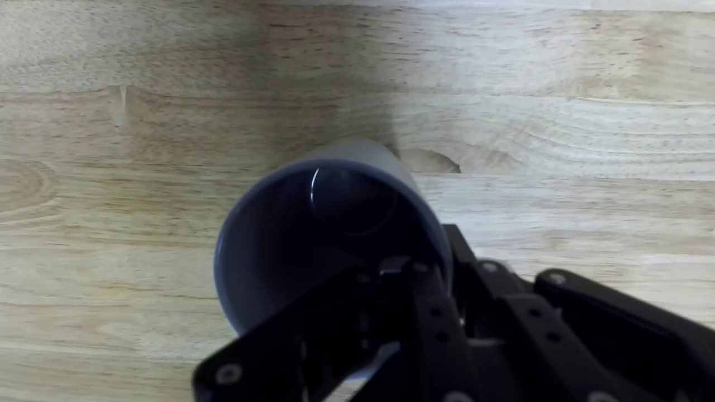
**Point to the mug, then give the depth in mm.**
(x=312, y=223), 261 mm

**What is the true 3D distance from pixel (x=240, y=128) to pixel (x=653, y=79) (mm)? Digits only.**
264

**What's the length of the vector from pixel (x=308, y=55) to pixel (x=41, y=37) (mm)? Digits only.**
173

